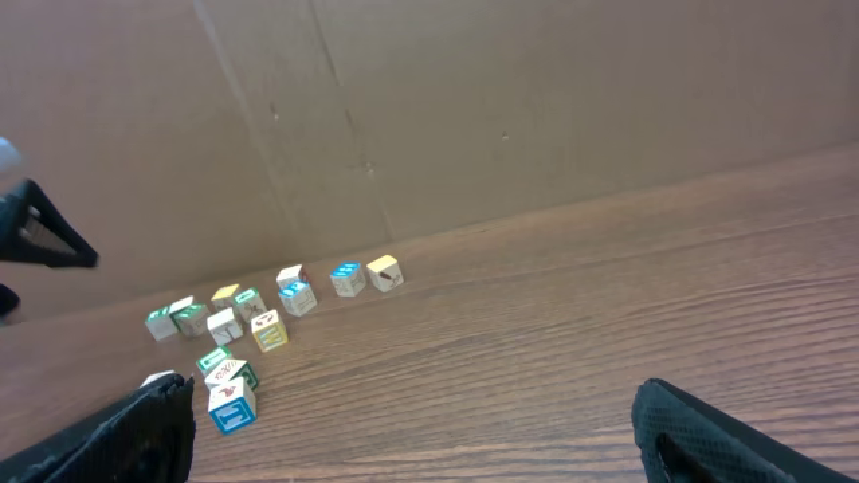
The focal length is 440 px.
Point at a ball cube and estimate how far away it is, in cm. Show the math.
Location: (346, 275)
Endpoints: (342, 263), (355, 295)
Size in the image = √((355 - 342)² + (295 - 263)²) = 35 px
Real size ≈ 4.4 cm
Depth = focal length · real size / size in the image = 440 · 4.4 / 35 = 55.3 cm
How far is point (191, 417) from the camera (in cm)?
9.6
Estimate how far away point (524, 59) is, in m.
0.532
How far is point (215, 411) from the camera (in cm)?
37.0
